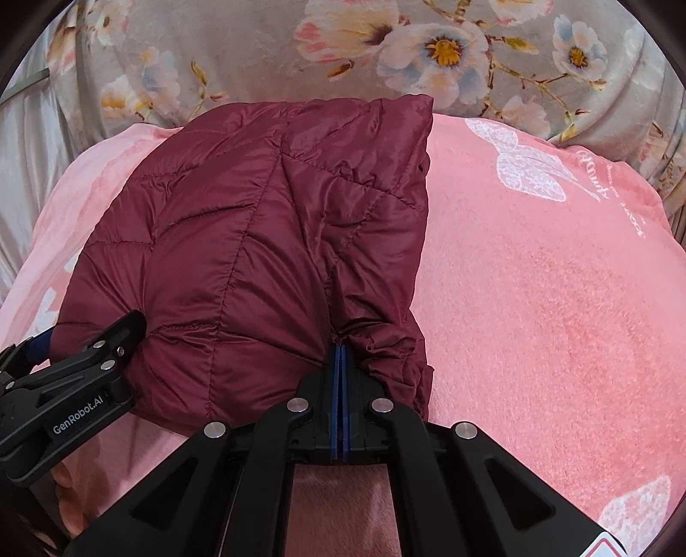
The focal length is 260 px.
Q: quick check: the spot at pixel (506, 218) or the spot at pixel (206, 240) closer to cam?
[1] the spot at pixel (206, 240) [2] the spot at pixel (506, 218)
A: 1
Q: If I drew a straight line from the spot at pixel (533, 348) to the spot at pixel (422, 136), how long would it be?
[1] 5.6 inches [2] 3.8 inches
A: 1
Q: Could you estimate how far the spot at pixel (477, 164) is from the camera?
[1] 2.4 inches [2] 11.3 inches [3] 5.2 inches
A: 2
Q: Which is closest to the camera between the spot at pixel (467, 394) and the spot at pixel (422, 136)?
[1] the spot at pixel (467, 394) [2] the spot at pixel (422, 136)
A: 1
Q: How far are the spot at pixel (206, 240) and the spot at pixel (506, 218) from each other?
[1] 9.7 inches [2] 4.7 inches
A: 1
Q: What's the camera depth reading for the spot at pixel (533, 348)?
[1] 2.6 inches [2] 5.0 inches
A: 2
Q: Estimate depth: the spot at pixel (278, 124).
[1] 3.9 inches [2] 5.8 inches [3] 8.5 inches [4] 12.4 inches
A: 2
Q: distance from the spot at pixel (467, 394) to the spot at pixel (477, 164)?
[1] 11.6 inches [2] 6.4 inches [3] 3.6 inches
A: 1
